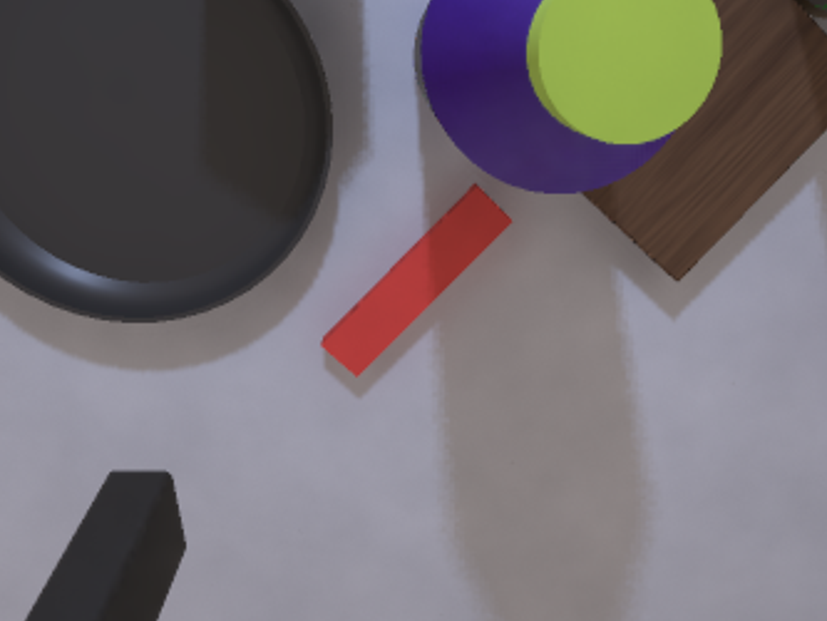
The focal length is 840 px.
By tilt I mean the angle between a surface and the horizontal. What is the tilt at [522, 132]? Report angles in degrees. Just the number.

63

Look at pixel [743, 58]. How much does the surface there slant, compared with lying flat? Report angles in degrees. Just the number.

0

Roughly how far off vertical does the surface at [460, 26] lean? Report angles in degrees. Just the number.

27

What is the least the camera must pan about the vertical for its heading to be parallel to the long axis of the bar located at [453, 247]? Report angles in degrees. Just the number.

47

